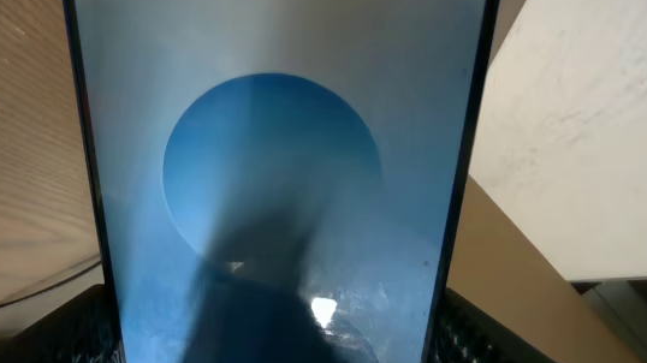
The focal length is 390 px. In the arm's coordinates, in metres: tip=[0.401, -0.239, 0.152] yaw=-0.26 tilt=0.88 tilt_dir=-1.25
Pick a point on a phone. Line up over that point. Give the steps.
Phone: pixel (279, 69)
Spot straight below the gripper: (272, 308)
Gap right in the picture: about 0.021 m
Gap up in the picture: about 0.044 m
Picture right, in the arm's axes = (cos(yaw), sin(yaw)) = (cos(-0.26), sin(-0.26)) = (0.966, -0.257)
Picture up, in the arm's axes = (-sin(yaw), cos(yaw)) = (0.257, 0.966)
Move = gap right * picture right + gap up * picture up = 0.021 * (0.966, -0.257) + 0.044 * (0.257, 0.966) = (0.032, 0.037) m
Target = tip + move = (0.401, -0.239) + (0.032, 0.037) = (0.433, -0.202) m
Length of the move = sqrt(0.032^2 + 0.037^2) = 0.049 m
Lined up already (within 0.02 m)? 0.049 >= 0.02, so no
